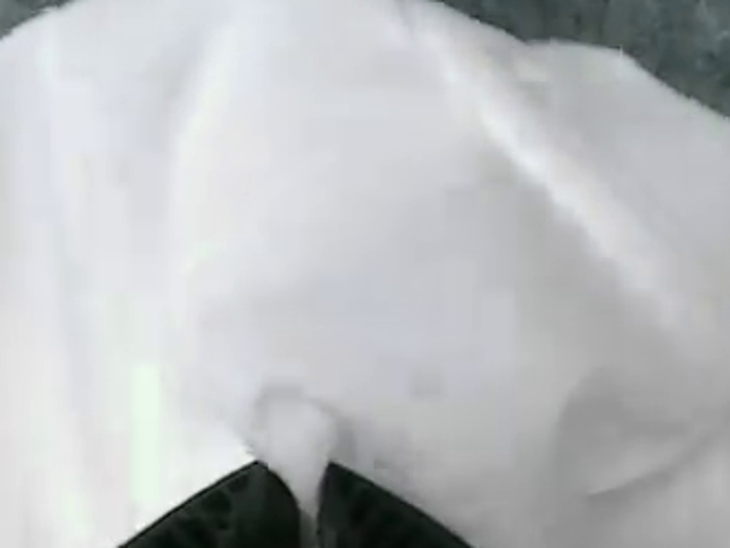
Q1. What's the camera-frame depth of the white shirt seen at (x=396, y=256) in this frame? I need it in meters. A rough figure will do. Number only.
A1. 0.14

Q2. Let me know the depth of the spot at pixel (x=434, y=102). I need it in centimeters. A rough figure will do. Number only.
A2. 14

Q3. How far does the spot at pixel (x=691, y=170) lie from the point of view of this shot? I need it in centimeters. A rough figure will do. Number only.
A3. 14

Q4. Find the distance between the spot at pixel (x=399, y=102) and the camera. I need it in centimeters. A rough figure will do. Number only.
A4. 14

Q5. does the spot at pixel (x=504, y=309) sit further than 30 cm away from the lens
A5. nope

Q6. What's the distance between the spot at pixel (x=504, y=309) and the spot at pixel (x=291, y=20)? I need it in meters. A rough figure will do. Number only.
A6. 0.05

